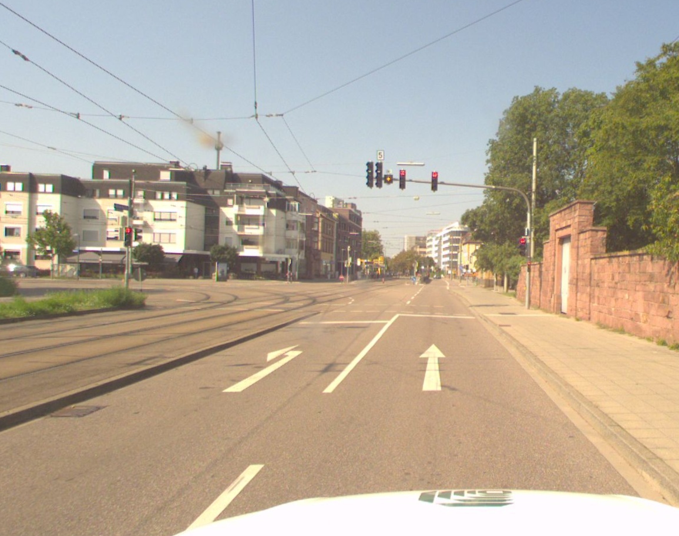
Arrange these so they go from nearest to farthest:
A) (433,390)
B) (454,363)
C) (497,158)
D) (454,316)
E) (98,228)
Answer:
(433,390) → (454,363) → (454,316) → (497,158) → (98,228)

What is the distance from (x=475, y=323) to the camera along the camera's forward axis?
17.4 metres

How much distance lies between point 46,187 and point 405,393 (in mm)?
81263

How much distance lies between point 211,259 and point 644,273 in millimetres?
72086

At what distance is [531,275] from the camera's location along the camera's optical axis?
27.1 meters

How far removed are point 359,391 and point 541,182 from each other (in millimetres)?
31342

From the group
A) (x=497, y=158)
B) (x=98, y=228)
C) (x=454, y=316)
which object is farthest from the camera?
(x=98, y=228)

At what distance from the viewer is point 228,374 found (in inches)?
366

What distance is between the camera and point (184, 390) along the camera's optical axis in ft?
27.0

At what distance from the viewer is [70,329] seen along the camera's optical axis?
15.4m

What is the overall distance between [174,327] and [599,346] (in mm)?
10807

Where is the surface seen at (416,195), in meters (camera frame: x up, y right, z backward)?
(6.65, 7.51, -52.23)

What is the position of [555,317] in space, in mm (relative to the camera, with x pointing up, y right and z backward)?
(-1620, 7228, -17861)

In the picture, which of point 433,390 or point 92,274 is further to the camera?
point 92,274

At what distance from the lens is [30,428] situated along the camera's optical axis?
6.51 meters

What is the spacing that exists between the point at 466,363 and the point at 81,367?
19.7ft

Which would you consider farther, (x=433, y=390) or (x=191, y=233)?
(x=191, y=233)

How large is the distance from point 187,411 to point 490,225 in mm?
30447

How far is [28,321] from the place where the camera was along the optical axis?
1744cm

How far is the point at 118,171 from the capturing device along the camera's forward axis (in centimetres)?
8496

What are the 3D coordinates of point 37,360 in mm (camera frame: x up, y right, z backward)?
(-1485, -4667, -10413)

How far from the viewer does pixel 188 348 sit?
11.6 meters

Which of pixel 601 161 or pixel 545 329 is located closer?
pixel 545 329
